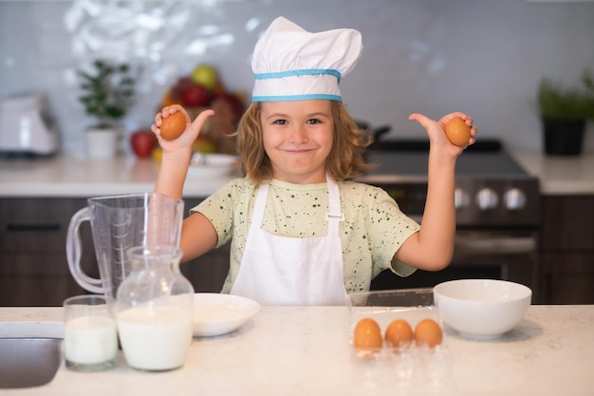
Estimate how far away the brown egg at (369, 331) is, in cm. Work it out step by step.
Endpoints: (367, 317), (367, 349)
Physical size ≈ 4.8 cm
Size in pixels = 349 − 317 = 32 px
Focal length ≈ 890 px
Depth = focal length × physical size ÷ size in pixels = 890 × 4.8 ÷ 32 = 133.5 cm
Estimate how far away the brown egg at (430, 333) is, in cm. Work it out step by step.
Endpoints: (429, 318), (429, 347)
Physical size ≈ 4.3 cm
Size in pixels = 347 − 318 = 29 px
Depth = focal length × physical size ÷ size in pixels = 890 × 4.3 ÷ 29 = 132.0 cm
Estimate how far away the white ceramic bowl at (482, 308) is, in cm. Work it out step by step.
Endpoints: (435, 304), (530, 304)
Physical size ≈ 14.9 cm
Size in pixels = 530 − 435 = 95 px
Depth = focal length × physical size ÷ size in pixels = 890 × 14.9 ÷ 95 = 139.6 cm
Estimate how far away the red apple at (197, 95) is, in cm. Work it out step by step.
Endpoints: (183, 95), (209, 95)
Physical size ≈ 9.5 cm
Size in pixels = 209 − 183 = 26 px
Depth = focal length × physical size ÷ size in pixels = 890 × 9.5 ÷ 26 = 325.2 cm
